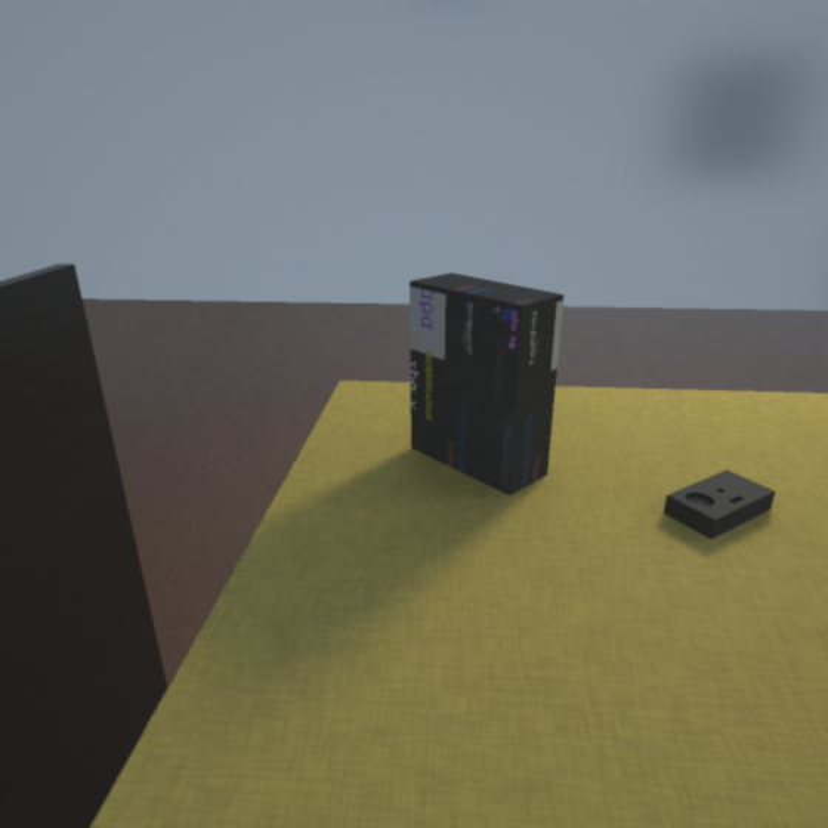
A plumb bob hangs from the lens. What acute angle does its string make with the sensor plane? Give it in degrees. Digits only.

24

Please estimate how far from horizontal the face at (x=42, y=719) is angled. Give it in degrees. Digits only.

90

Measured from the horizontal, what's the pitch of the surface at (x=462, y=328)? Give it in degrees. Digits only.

90

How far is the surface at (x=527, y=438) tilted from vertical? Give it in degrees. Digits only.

0

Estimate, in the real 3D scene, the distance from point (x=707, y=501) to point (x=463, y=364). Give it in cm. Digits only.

23

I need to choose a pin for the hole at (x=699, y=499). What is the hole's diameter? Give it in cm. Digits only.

2

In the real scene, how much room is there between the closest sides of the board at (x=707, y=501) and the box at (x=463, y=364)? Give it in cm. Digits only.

11

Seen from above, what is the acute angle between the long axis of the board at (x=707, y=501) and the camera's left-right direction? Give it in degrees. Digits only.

32

